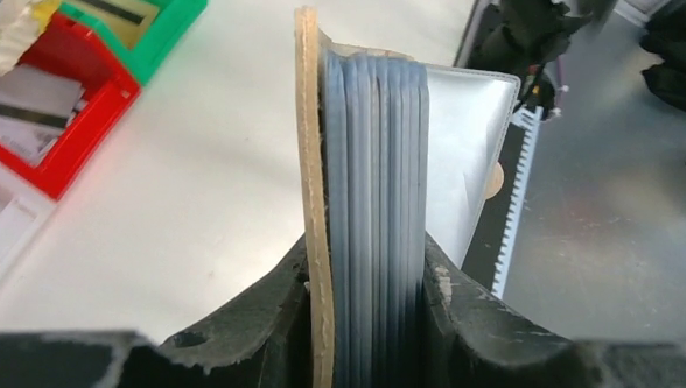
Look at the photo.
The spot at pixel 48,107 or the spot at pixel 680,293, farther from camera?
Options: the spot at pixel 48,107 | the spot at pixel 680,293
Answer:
the spot at pixel 680,293
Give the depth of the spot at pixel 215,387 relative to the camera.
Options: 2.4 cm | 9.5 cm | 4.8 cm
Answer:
4.8 cm
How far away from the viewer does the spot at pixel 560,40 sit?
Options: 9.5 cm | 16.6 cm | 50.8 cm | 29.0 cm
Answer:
50.8 cm
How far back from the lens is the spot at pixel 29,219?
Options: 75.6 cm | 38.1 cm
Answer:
38.1 cm
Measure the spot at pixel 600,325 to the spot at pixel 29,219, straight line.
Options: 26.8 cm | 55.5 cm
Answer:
55.5 cm
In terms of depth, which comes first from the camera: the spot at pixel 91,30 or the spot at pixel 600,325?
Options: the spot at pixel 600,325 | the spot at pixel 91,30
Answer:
the spot at pixel 91,30
